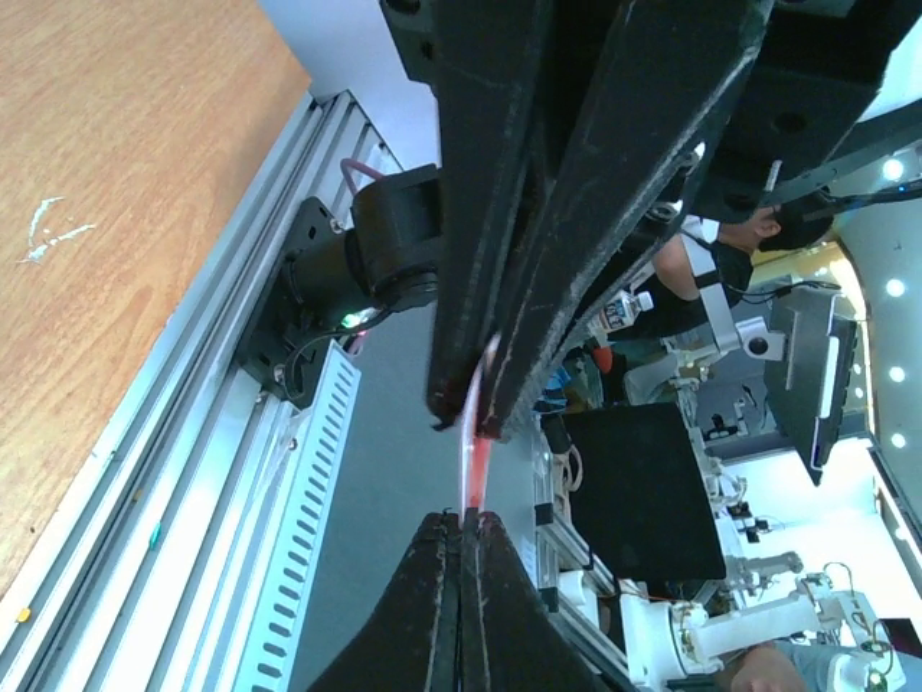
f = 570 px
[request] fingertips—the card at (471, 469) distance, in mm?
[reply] roughly 17 millimeters
